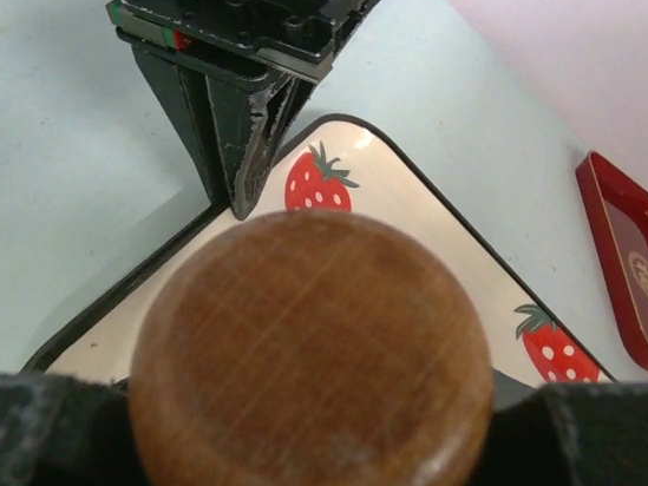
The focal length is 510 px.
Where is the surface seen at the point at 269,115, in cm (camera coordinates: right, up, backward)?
(-2.1, 5.0, -19.7)

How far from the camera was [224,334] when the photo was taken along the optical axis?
0.064m

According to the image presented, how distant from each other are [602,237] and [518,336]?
20.2cm

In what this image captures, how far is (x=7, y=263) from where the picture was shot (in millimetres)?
176

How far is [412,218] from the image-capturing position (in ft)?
1.049

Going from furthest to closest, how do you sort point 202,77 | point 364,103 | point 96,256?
point 364,103 > point 96,256 > point 202,77

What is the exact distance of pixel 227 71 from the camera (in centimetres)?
15.6

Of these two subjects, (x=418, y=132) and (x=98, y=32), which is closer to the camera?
(x=98, y=32)

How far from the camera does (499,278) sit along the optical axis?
33.3cm

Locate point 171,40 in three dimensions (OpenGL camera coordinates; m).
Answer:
(-0.049, 0.065, -0.160)

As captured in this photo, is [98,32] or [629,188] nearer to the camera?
[98,32]

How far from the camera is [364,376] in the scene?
61 mm

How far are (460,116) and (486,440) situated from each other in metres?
0.405

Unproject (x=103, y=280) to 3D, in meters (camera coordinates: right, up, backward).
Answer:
(-0.084, -0.014, -0.192)

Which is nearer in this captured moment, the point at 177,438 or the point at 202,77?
the point at 177,438

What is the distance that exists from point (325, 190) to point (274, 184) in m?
0.035

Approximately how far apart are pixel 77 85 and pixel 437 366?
22.4 cm

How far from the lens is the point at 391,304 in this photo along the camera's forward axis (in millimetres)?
67

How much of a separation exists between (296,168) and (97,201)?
0.109 meters

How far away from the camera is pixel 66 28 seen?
9.35 inches

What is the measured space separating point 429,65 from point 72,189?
33.6 cm

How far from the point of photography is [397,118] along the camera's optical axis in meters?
0.371

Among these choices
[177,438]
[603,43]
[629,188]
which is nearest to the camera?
[177,438]
